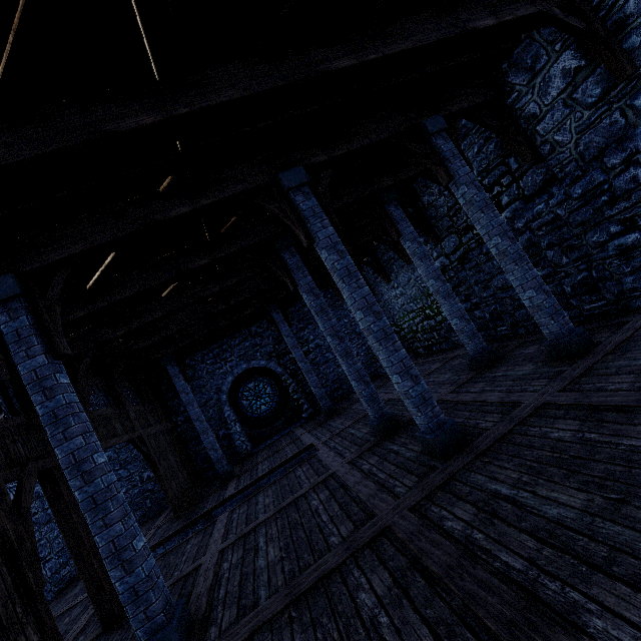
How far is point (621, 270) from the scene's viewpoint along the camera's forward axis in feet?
21.2

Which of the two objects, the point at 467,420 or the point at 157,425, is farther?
the point at 157,425

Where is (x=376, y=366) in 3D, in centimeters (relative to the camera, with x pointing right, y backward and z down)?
(296, -1708, 243)

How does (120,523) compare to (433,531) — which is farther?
(120,523)

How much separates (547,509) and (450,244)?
941 cm

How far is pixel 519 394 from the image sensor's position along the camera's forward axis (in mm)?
5668

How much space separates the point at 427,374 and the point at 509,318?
3.12m

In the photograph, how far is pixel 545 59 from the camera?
6.36 meters

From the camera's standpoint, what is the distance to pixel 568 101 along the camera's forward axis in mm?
6348

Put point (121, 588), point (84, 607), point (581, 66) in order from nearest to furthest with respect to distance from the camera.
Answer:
point (121, 588) < point (581, 66) < point (84, 607)

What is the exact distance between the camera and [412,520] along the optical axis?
3936mm

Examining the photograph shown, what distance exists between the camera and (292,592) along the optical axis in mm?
3857

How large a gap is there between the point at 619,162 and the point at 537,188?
185cm

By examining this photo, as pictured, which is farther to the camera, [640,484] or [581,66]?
[581,66]

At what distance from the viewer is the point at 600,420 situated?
12.7 ft

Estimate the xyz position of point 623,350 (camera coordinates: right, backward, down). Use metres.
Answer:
(4.93, -5.21, 0.48)

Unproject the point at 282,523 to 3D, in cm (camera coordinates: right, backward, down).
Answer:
(-70, -596, 377)

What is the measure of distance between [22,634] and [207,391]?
37.4 ft

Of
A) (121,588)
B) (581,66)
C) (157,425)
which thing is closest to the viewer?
(121,588)

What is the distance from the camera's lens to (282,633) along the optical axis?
337 centimetres

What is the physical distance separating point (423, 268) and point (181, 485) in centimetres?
1116

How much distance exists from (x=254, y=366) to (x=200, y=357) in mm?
2621

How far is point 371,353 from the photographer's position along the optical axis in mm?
17188
